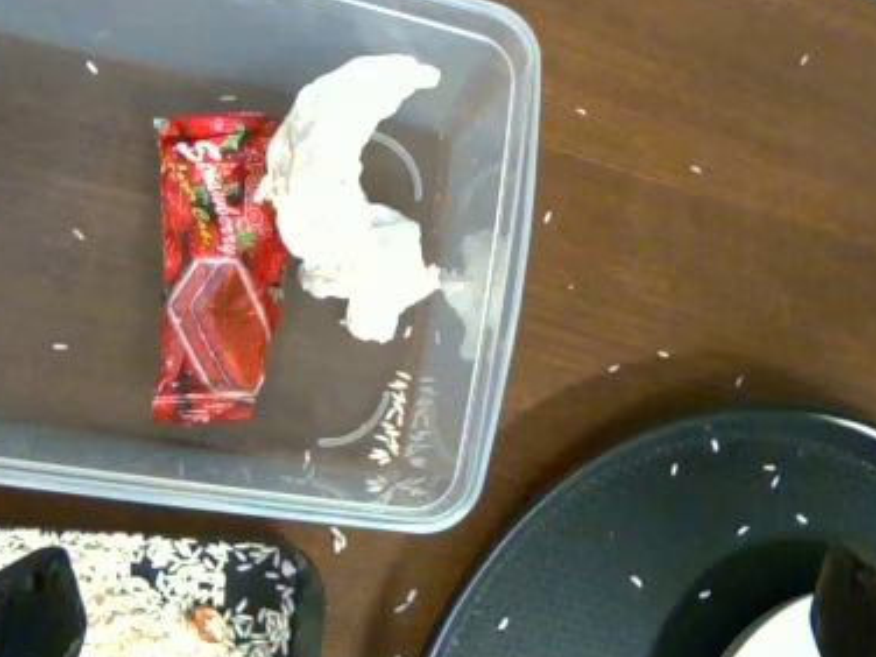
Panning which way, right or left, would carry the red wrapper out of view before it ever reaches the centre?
Right
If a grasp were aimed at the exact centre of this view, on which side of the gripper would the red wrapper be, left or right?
Left
